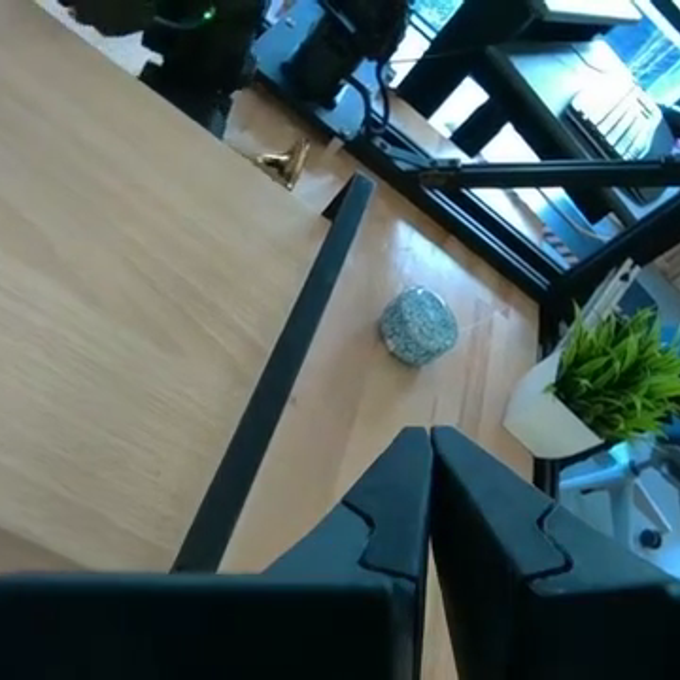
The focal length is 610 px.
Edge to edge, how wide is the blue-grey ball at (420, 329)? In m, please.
Around 0.063m.
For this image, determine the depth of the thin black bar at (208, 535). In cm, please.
Around 16.0cm.
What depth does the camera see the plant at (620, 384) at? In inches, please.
Around 18.9in.
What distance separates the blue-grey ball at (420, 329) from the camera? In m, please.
Around 0.495m.
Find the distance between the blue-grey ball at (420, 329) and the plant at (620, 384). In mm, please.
Around 163mm.
